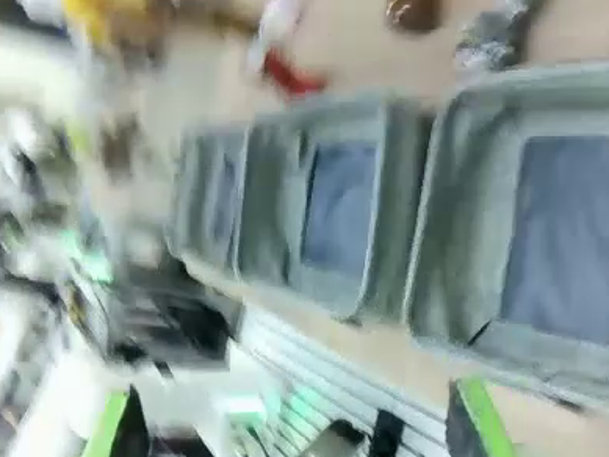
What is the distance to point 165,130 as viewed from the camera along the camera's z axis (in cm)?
238.5

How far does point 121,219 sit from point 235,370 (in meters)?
1.42

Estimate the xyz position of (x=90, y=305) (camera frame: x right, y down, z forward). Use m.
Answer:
(-0.948, 0.340, 2.358)

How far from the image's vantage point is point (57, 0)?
2860 millimetres

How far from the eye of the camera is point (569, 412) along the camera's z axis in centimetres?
40.2

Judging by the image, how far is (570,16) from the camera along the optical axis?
18.16 inches

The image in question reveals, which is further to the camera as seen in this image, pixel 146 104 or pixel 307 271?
pixel 146 104

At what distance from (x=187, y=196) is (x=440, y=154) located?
0.67m

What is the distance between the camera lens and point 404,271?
1.787 feet

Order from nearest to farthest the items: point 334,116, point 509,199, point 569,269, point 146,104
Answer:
point 569,269 → point 509,199 → point 334,116 → point 146,104

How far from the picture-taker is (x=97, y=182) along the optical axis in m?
2.89

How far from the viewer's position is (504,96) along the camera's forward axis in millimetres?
448

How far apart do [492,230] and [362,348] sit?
0.23m

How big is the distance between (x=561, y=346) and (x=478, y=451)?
0.35 m

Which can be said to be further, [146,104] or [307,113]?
[146,104]

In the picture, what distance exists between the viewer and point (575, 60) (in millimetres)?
452

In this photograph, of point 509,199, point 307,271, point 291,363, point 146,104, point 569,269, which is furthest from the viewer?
point 146,104

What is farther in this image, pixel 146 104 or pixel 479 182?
pixel 146 104

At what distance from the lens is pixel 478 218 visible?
1.655ft

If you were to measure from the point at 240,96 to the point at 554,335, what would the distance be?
0.83 metres

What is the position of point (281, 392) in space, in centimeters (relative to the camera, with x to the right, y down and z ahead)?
(-4.2, 30.4, 101.8)

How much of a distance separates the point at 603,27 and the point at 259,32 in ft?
2.42

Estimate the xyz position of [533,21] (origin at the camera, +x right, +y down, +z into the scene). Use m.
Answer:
(0.226, -0.205, 0.501)
